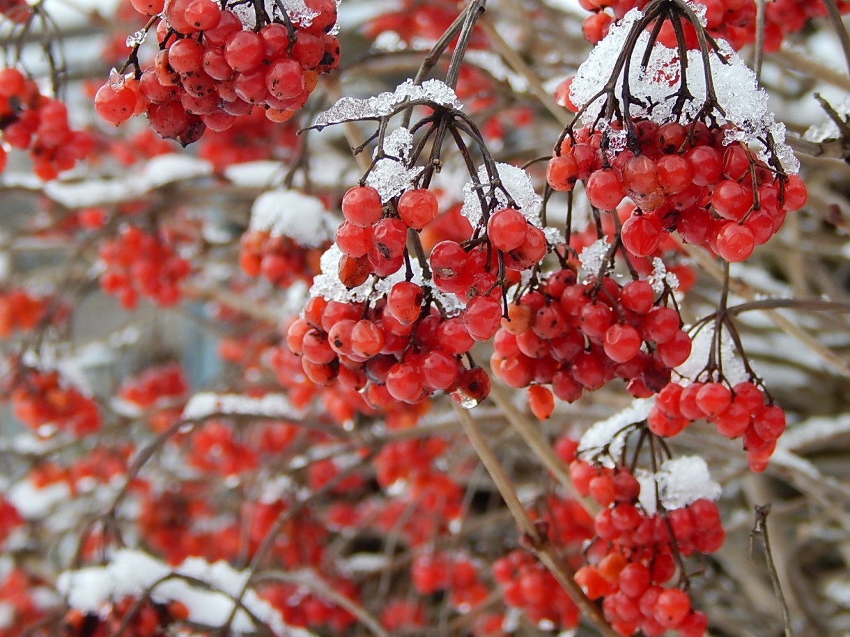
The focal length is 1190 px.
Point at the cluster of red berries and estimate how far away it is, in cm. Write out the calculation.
Pixel: (682, 186)
Edges: (552, 161), (802, 207)
Size in the image = √((802 - 552)² + (207 - 161)²) = 254 px
Real size ≈ 5.5 cm
Distance from the camera = focal length · real size / size in the image = 1190 · 5.5 / 254 = 25.8 cm
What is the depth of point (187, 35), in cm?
26.2
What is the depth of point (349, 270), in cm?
26.2
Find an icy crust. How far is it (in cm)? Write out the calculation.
Pixel: (667, 82)
Edges: (583, 62), (784, 124)
Size in the image = √((784 - 583)² + (124 - 62)²) = 210 px
Real size ≈ 4.8 cm
Distance from the camera = focal length · real size / size in the image = 1190 · 4.8 / 210 = 27.2 cm
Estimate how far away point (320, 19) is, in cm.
26.9
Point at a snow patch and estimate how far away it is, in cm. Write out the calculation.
Pixel: (389, 103)
Edges: (317, 116), (453, 91)
Size in the image = √((453 - 317)² + (116 - 91)²) = 138 px
Real size ≈ 3.1 cm
Distance from the camera = focal length · real size / size in the image = 1190 · 3.1 / 138 = 26.7 cm
